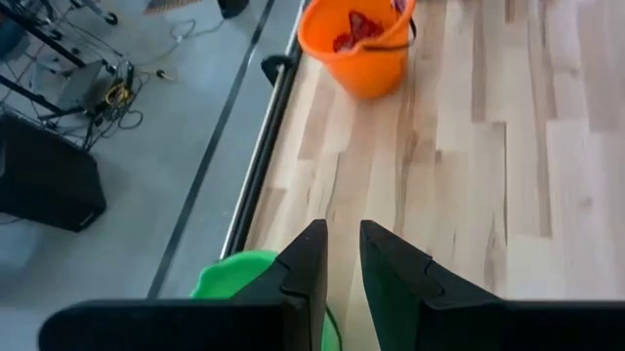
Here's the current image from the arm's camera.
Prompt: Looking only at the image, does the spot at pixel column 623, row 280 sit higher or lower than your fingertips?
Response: lower

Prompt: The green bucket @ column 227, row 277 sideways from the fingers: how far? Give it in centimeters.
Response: 10.6 centimeters left

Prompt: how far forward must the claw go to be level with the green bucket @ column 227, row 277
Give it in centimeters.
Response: 18.7 centimeters

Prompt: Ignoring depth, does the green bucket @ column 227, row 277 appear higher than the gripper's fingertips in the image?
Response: no

